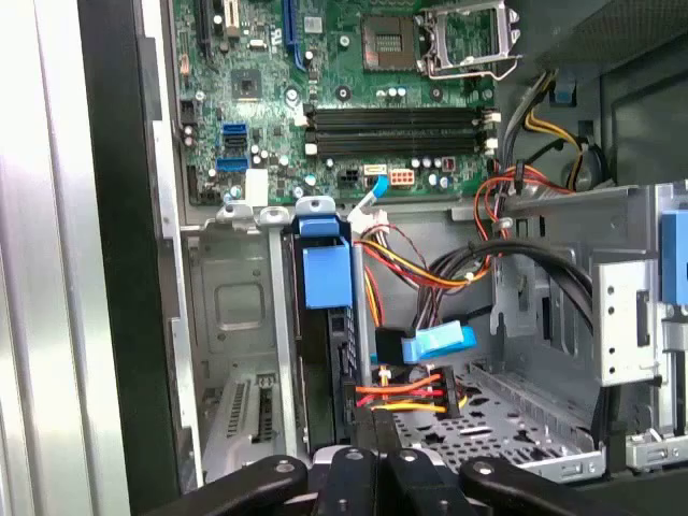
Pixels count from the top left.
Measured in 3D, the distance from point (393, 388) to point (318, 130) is 20.3 cm.
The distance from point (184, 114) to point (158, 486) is 24.0 cm.
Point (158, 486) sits 16.4 cm from the camera.
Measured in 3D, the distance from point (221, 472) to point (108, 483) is 20.6 cm.
